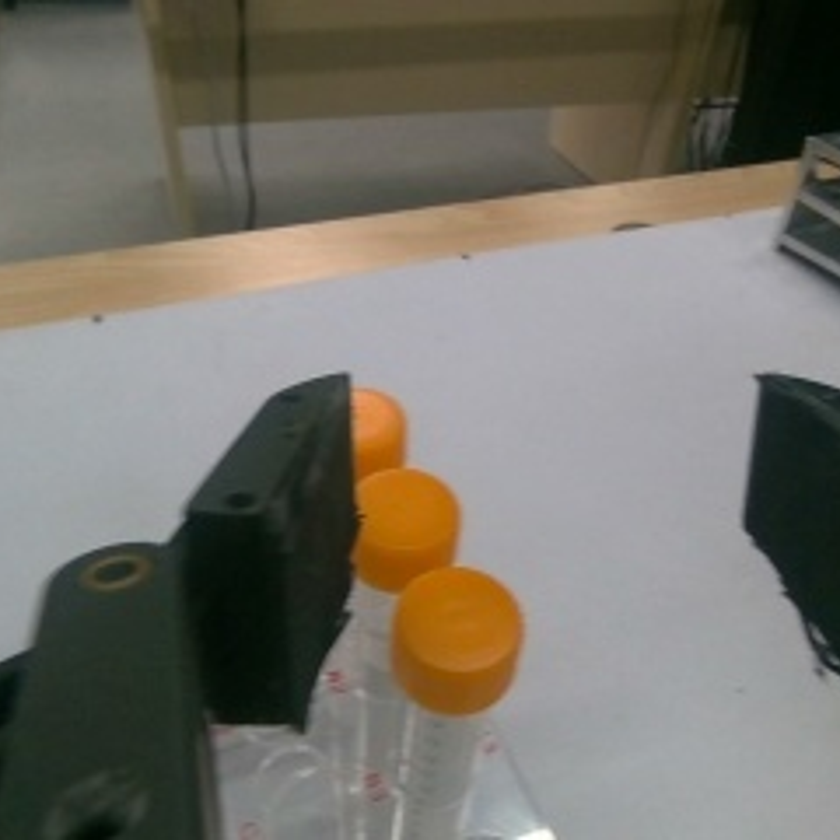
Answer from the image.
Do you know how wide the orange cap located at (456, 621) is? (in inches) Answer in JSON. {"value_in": 0.8}
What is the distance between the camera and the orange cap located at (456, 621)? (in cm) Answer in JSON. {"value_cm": 11.8}
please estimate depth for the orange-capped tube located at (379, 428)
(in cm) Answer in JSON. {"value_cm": 15.0}
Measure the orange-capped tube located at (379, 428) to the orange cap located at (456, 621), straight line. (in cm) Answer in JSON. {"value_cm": 4.7}
